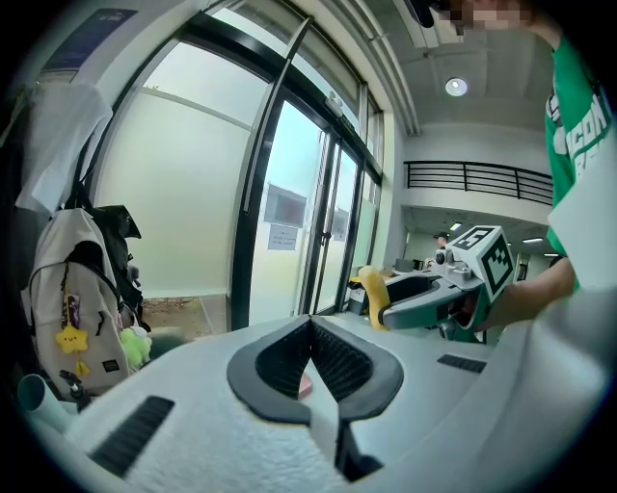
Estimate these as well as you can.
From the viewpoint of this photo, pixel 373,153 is 2.62m away.
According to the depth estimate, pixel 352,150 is 1.82m from the camera.
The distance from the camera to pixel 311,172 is 1.37m.
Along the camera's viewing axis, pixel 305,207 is 1.37m out.
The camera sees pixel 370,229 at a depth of 2.67m.
